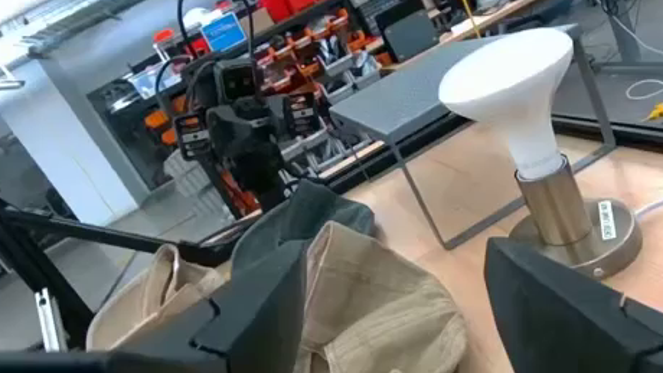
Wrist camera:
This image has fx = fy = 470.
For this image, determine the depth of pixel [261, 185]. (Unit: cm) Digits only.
74.2
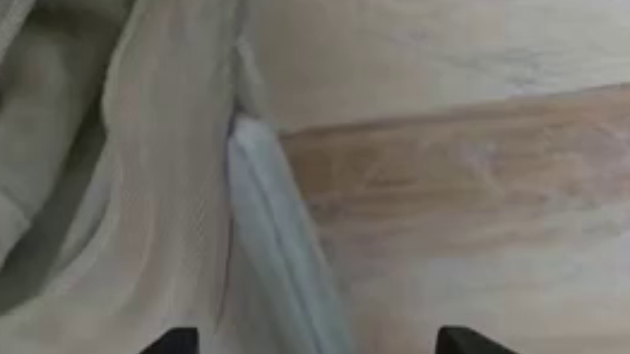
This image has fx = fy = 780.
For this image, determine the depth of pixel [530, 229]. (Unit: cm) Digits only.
15.1
